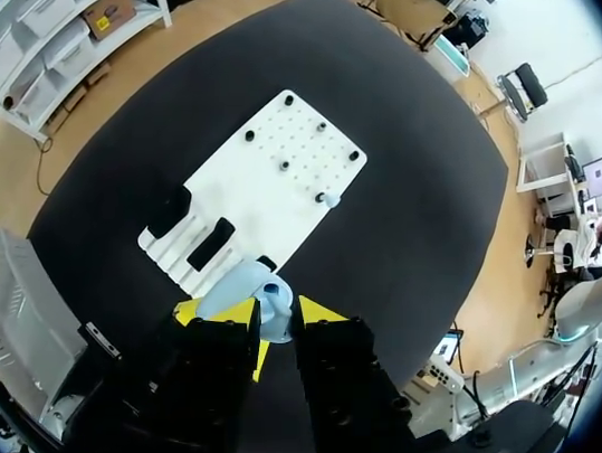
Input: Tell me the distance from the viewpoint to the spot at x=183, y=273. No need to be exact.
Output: 256 millimeters
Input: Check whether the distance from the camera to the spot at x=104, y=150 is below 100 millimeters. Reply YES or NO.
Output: NO
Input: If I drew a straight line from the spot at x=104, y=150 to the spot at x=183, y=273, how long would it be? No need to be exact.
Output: 222 millimeters
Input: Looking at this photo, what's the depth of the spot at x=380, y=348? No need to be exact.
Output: 319 millimeters
